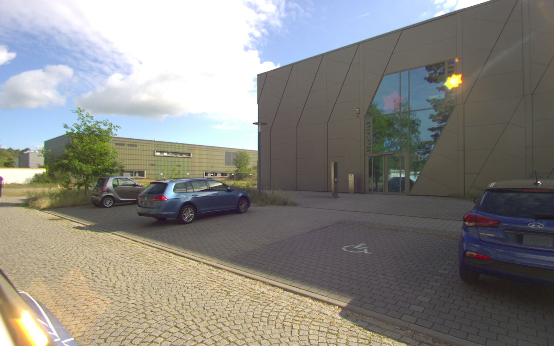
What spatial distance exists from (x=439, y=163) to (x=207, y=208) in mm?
13082

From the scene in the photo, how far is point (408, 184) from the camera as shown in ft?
56.2

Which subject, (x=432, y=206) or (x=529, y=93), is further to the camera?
(x=529, y=93)

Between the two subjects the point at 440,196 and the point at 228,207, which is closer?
the point at 228,207

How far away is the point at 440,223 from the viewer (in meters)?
8.47

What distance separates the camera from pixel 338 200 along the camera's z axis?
15.4m

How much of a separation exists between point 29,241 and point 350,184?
16028 mm

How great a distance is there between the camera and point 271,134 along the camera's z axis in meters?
24.1

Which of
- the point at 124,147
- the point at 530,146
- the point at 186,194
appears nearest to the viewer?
the point at 186,194

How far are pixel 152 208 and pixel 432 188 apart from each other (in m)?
14.7

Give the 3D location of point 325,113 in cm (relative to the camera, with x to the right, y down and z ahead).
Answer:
(380, -413, 2076)

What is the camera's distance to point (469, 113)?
15.1 m

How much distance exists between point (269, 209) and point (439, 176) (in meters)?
10.1

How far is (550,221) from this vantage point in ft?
10.7

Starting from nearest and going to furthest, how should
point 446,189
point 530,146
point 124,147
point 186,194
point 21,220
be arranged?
point 186,194 → point 21,220 → point 530,146 → point 446,189 → point 124,147

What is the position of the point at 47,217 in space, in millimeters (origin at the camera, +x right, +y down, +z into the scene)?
(-9318, 1843, 11912)

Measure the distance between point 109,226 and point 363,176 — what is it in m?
14.8

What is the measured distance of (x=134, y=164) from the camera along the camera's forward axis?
70.1m

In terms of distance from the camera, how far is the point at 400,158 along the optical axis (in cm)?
1736

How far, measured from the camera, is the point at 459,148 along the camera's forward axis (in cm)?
1541

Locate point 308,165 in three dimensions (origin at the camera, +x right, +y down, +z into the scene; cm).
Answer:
(267, -44, 2181)

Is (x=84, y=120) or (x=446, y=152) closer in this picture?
(x=446, y=152)

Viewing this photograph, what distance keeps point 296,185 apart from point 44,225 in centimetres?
1594
